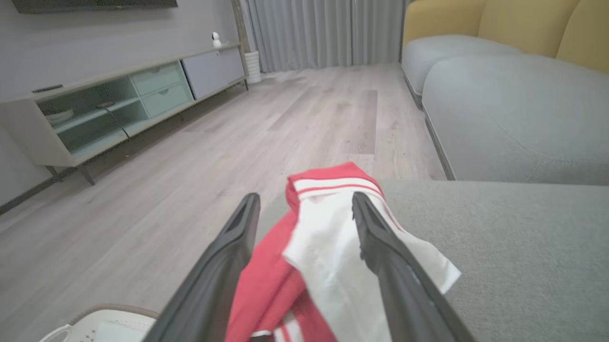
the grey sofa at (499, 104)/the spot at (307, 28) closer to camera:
grey sofa at (499, 104)
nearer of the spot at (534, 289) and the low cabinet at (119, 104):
spot at (534, 289)
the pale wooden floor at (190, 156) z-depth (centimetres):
141
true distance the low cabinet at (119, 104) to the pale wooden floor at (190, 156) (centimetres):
54
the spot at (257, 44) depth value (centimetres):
345
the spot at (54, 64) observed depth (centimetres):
129
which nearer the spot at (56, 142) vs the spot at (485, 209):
spot at (485, 209)
